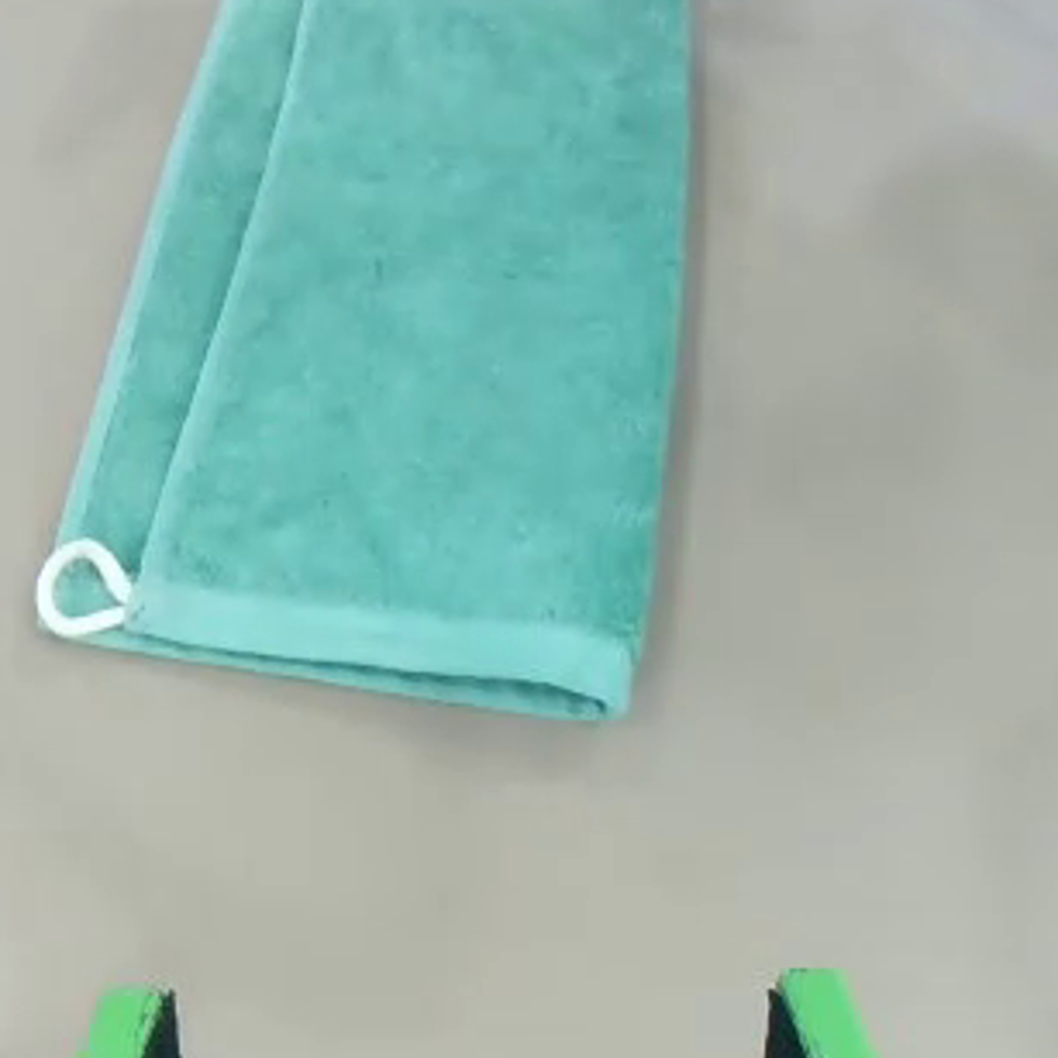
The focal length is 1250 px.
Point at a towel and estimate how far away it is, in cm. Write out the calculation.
Location: (391, 318)
Edges: (144, 253), (679, 333)
Apparent span = √((679 - 144)² + (333 - 253)²) = 541 px
True span ≈ 19.1 cm
Depth = focal length × true span / apparent span = 1250 × 19.1 / 541 = 44.1 cm
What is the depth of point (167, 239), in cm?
41.7
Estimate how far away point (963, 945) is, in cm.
37.4
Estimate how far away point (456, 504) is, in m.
0.40
